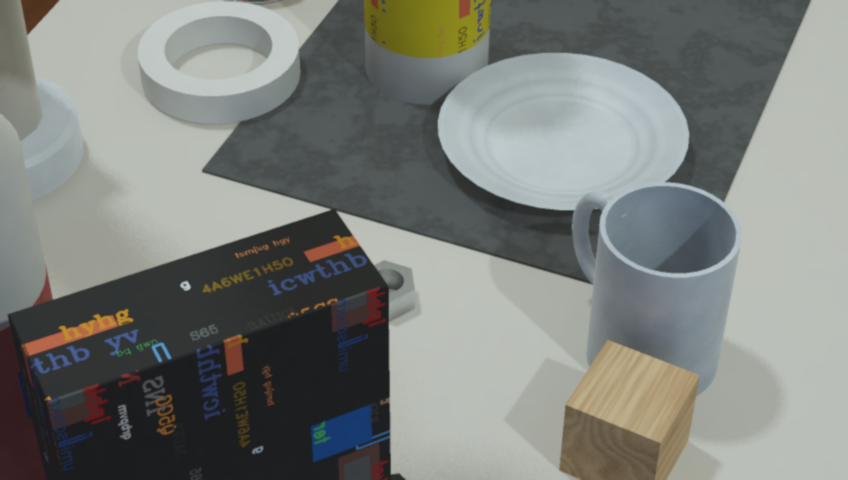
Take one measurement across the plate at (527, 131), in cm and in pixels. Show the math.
Actual span ≈ 16.7 cm
Edges: (438, 131), (688, 131)
Span in pixels = 688 − 438 = 250 px
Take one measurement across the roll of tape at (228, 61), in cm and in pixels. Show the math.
Actual span ≈ 11.1 cm
Edges: (140, 69), (299, 55)
Span in pixels = √((299 − 140)² + (69 − 55)²) = 160 px
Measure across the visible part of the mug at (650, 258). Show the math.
Actual span ≈ 9.7 cm
Edges: (634, 349), (665, 182)
Span in pixels = √((665 − 634)² + (349 − 182)²) = 170 px
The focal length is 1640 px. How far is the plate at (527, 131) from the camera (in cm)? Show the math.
Depth = focal length × actual span ÷ span in pixels = 1640 × 16.7 ÷ 250 = 109.6 cm
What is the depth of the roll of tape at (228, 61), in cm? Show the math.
Depth = focal length × actual span ÷ span in pixels = 1640 × 11.1 ÷ 160 = 113.8 cm
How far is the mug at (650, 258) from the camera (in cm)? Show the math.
Depth = focal length × actual span ÷ span in pixels = 1640 × 9.7 ÷ 170 = 93.6 cm
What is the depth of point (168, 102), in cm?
113.0
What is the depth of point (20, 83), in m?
1.042
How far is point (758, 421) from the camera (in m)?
0.937
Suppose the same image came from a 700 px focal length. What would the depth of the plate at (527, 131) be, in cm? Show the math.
Depth = focal length × actual span ÷ span in pixels = 700 × 16.7 ÷ 250 = 46.8 cm
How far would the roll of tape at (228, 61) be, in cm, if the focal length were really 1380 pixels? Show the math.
Depth = focal length × actual span ÷ span in pixels = 1380 × 11.1 ÷ 160 = 95.7 cm
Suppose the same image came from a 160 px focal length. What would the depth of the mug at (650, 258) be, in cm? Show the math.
Depth = focal length × actual span ÷ span in pixels = 160 × 9.7 ÷ 170 = 9.1 cm
